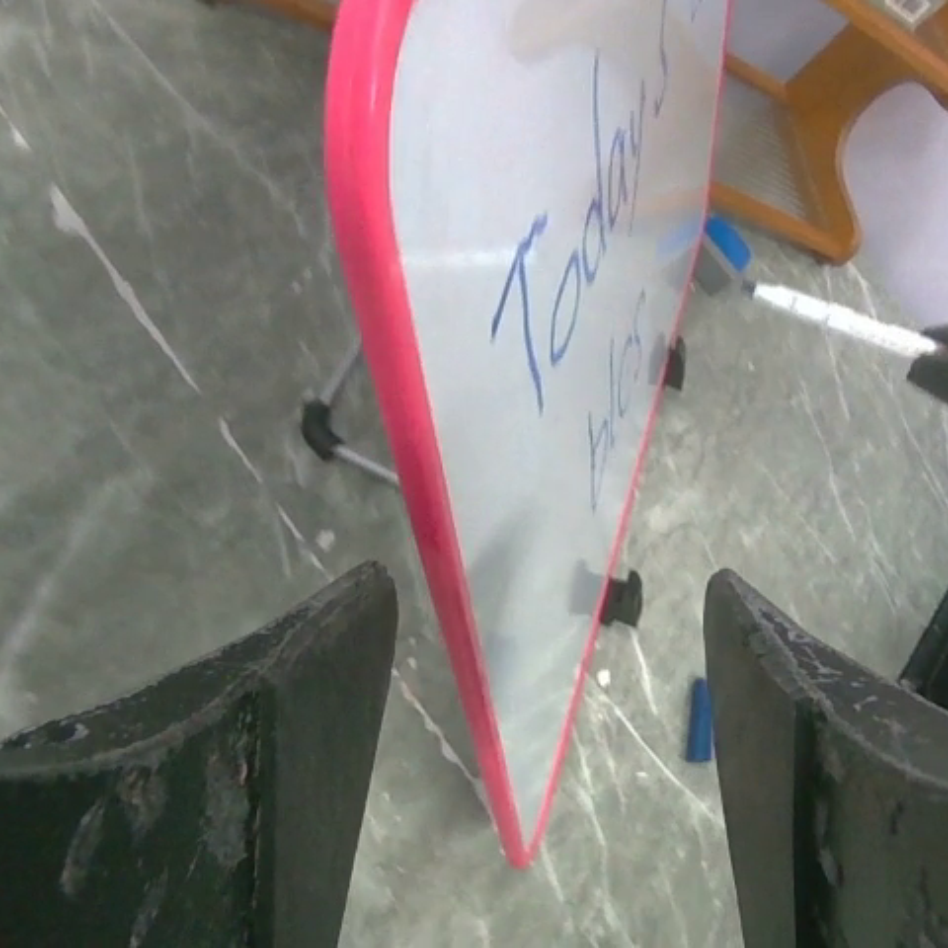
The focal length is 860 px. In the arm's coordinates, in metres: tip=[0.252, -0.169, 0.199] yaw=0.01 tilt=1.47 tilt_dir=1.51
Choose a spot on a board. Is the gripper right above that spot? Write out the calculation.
Board: pixel (518, 109)
Going straight down, the gripper lands at: (472, 625)
Error right in the image ≈ -0.032 m, ignoring height (the point only appears right of the landing spot because of the viewpoint)
Error up in the image ≈ 0.063 m
Image right, in the arm's axes = (cos(yaw), sin(yaw)) = (cos(0.01), sin(0.01)) = (1.000, 0.010)
Image up, in the arm's axes = (-sin(yaw), cos(yaw)) = (-0.010, 1.000)
Move = error right × image right + error up × image up = -0.032 × (1.000, 0.010) + 0.063 × (-0.010, 1.000) = (-0.033, 0.063) m
New position = tip + move = (0.252, -0.169) + (-0.033, 0.063) = (0.219, -0.106) m
Length of the move = √((-0.033)² + 0.063²) = 0.071 m
Lined up (within 0.02 m)? 0.071 ≥ 0.02, so no
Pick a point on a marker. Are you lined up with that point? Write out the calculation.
Marker: pixel (838, 316)
Going straight down, the gripper lands at: (472, 625)
Error right in the image ≈ 0.138 m
Error up in the image ≈ 0.154 m
Image right, in the arm's axes = (cos(yaw), sin(yaw)) = (cos(0.01), sin(0.01)) = (1.000, 0.010)
Image up, in the arm's axes = (-sin(yaw), cos(yaw)) = (-0.010, 1.000)
Move = error right × image right + error up × image up = 0.138 × (1.000, 0.010) + 0.154 × (-0.010, 1.000) = (0.136, 0.155) m
New position = tip + move = (0.252, -0.169) + (0.136, 0.155) = (0.388, -0.014) m
Length of the move = √(0.136² + 0.155²) = 0.206 m
Lined up (within 0.02 m)? 0.206 ≥ 0.02, so no
